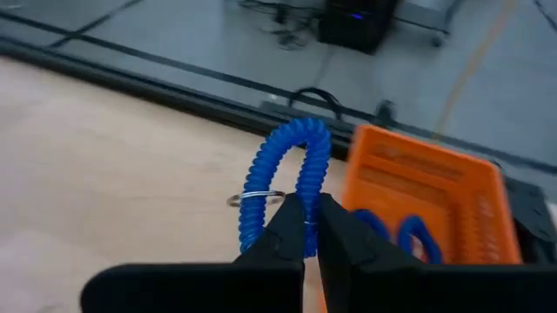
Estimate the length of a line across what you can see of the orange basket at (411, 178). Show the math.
Physical span ≈ 11.8 cm
Edges: (346, 175), (512, 226)
Apparent span = sqrt((512 - 346)^2 + (226 - 175)^2) = 174 px
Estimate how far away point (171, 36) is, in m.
2.033
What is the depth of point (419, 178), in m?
0.250
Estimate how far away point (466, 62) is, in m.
2.278
